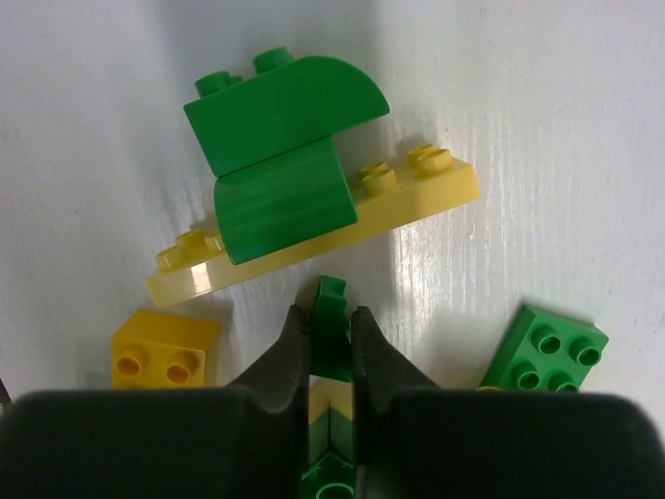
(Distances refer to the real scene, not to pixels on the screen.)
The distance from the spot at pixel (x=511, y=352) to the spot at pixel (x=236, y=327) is 4.0 inches.
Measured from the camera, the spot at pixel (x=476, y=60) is 4.8 inches away.
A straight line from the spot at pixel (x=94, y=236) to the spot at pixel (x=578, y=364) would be 6.9 inches long.
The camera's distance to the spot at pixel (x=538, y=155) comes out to 5.2 inches.
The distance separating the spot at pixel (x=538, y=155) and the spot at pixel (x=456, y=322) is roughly 2.6 inches.
